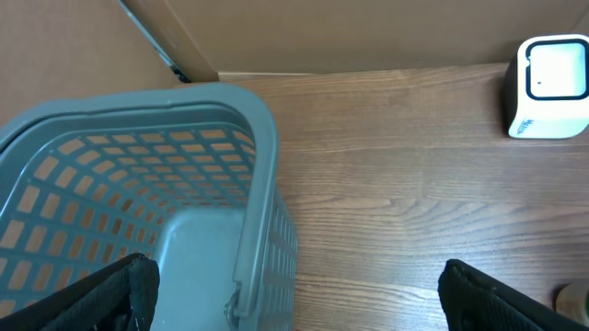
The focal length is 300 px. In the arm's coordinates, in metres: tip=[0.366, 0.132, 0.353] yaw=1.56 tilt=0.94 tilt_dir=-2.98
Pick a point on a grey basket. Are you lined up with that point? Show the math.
Grey basket: pixel (212, 175)
Going straight down, the gripper lands at: (352, 306)
Gap right in the image ≈ -0.154 m
Gap up in the image ≈ 0.145 m
Image right, in the arm's axes = (cos(yaw), sin(yaw)) = (cos(1.56), sin(1.56)) = (0.011, 1.000)
Image up, in the arm's axes = (-sin(yaw), cos(yaw)) = (-1.000, 0.011)
Move = gap right × image right + gap up × image up = -0.154 × (0.011, 1.000) + 0.145 × (-1.000, 0.011) = (-0.147, -0.152) m
Goal = tip + move = (0.366, 0.132) + (-0.147, -0.152) = (0.219, -0.020) m
Distance to move = √((-0.147)² + (-0.152)²) = 0.211 m
Lined up (within 0.02 m)? 0.211 ≥ 0.02, so no
